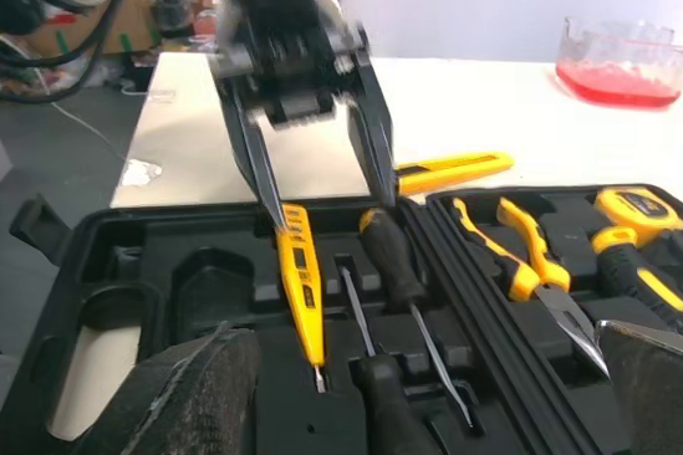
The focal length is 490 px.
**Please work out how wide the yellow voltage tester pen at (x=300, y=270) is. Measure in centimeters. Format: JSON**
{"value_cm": 1.6}

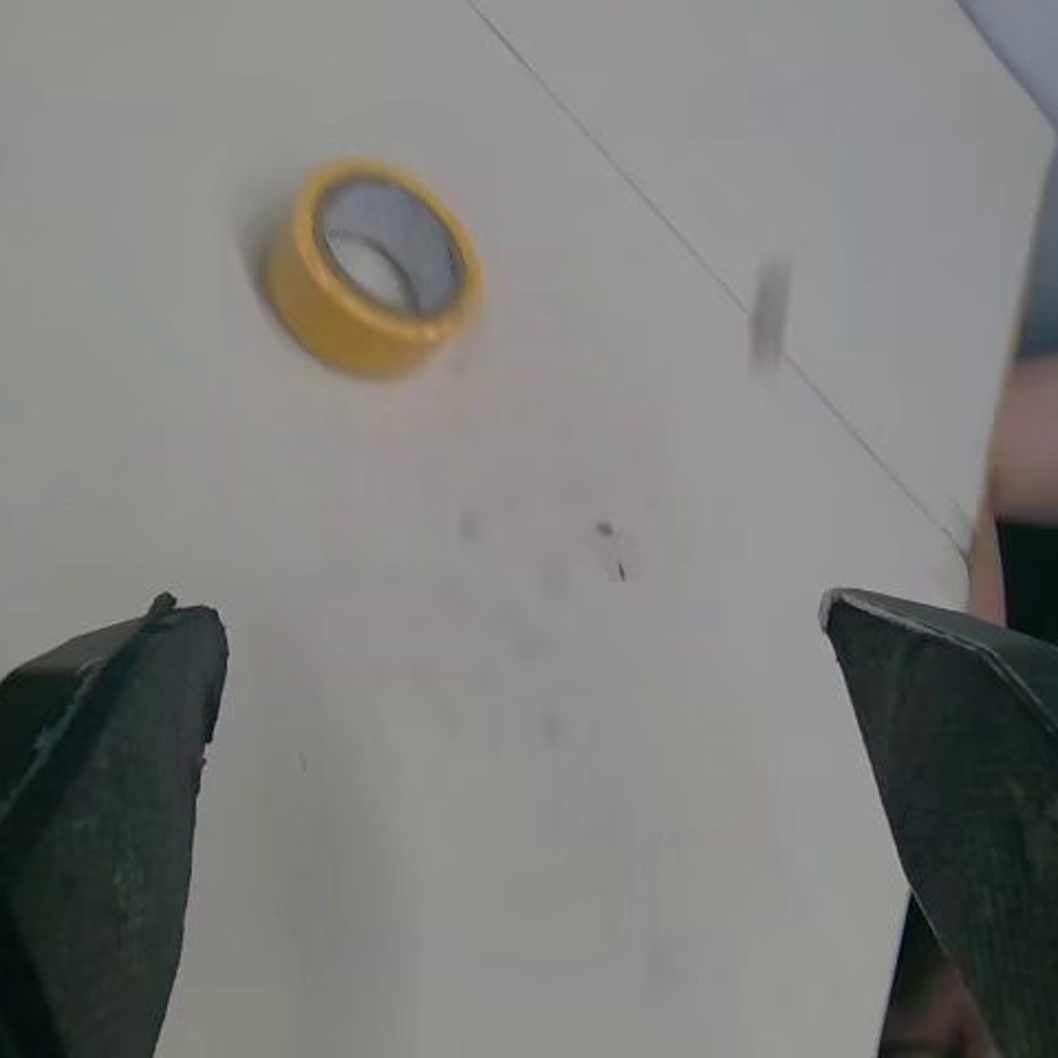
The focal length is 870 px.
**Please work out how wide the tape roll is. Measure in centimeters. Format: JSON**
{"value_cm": 4.1}

